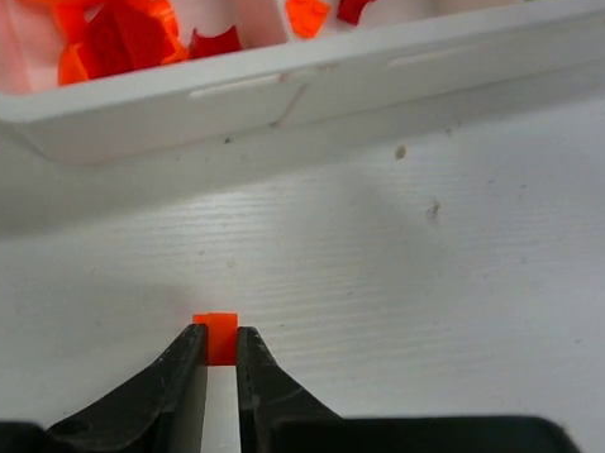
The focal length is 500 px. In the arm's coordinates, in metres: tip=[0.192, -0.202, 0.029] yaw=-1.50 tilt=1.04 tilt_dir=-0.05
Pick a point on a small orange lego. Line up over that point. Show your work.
Small orange lego: pixel (215, 332)
Spot straight below the gripper: (229, 336)
Gap right in the image ≈ -0.004 m
Gap up in the image ≈ 0.001 m
Image right, in the arm's axes = (cos(yaw), sin(yaw)) = (cos(-1.50), sin(-1.50)) = (0.071, -0.997)
Image up, in the arm's axes = (-sin(yaw), cos(yaw)) = (0.997, 0.071)
Move = gap right × image right + gap up × image up = -0.004 × (0.071, -0.997) + 0.001 × (0.997, 0.071) = (0.001, 0.004) m
Target = tip + move = (0.192, -0.202) + (0.001, 0.004) = (0.193, -0.198) m
Distance to move = √(0.001² + 0.004²) = 0.004 m
Lined up to begin with (within 0.02 m)? 0.004 < 0.02, so yes
